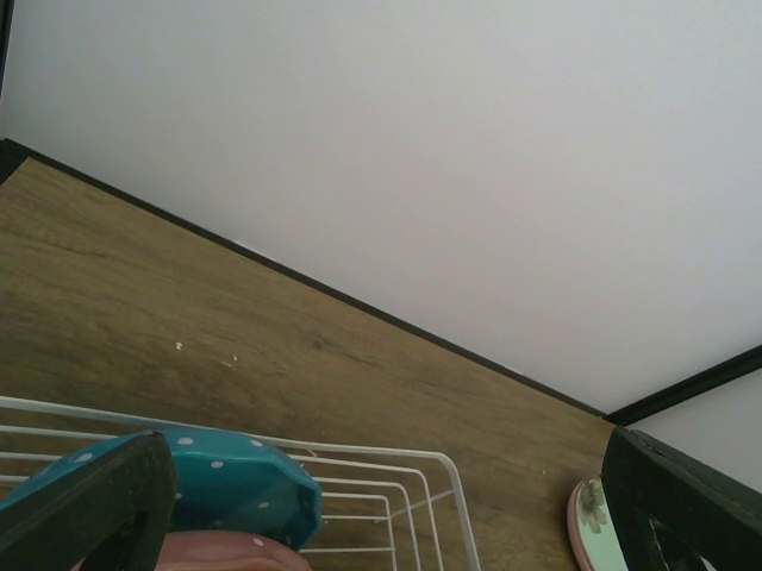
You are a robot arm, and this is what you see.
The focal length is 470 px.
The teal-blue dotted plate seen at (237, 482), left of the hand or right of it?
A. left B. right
A
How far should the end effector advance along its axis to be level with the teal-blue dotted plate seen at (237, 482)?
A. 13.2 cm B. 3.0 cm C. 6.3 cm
A
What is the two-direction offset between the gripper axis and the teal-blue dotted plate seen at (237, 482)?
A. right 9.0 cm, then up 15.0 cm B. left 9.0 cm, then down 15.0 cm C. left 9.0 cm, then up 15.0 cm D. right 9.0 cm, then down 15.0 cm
B
